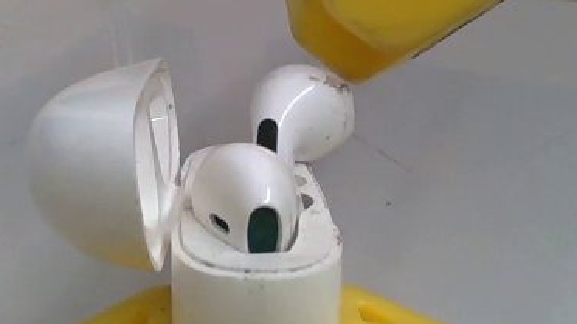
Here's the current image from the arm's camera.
Prompt: How wide does the hand have to open to take the earbud near (x=242, y=194)?
Response: 1.4 cm.

